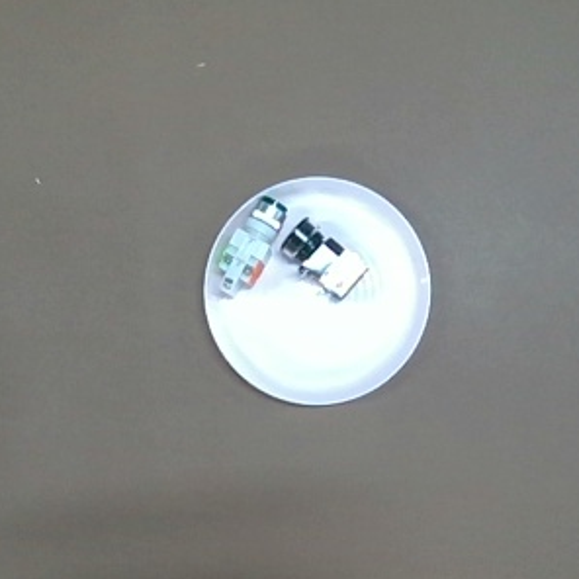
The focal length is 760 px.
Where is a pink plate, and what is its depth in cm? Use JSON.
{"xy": [315, 349], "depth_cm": 63.0}
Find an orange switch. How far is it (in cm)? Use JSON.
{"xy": [323, 257], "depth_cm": 61.8}
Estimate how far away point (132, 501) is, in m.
0.647
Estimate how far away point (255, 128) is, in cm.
62.7
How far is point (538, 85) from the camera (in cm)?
61.7
